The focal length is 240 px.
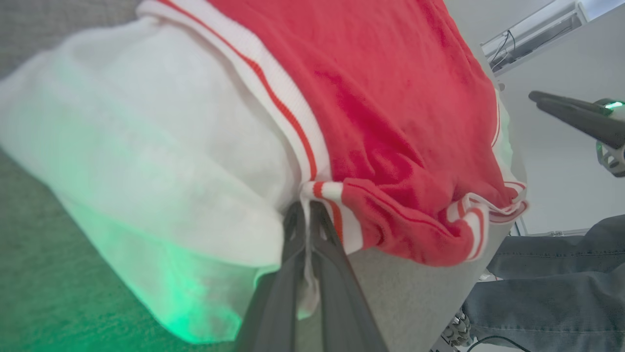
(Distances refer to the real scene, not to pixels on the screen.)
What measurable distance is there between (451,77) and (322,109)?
0.625 feet

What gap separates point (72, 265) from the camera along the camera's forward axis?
0.199 ft

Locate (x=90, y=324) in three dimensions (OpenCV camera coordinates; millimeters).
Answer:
(-62, 43, 63)

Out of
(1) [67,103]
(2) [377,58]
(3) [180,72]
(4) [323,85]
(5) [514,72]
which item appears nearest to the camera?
(1) [67,103]

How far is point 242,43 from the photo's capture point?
0.095 m

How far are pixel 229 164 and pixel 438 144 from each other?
0.157m

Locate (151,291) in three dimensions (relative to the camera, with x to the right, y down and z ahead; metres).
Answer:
(-0.047, 0.036, 0.068)

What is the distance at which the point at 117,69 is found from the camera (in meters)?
0.071

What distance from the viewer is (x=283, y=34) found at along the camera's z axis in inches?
4.31

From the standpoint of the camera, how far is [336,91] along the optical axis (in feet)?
0.401

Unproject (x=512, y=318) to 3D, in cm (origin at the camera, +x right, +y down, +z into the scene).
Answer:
(44.2, 32.6, 49.9)

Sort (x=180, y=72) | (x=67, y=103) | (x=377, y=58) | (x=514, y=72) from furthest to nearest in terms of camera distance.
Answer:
(x=514, y=72) → (x=377, y=58) → (x=180, y=72) → (x=67, y=103)

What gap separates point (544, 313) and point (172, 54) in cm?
74.4

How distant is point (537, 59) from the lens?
104.7cm

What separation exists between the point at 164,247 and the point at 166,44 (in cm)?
6.9

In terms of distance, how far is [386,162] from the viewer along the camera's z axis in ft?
0.438

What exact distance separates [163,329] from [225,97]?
0.080 metres

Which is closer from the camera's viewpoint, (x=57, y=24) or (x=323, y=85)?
(x=57, y=24)

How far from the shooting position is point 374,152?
0.131 m

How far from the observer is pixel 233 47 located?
0.307 feet

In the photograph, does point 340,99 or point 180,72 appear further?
point 340,99

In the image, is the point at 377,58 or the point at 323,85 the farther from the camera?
the point at 377,58

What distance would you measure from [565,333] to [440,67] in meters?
0.606
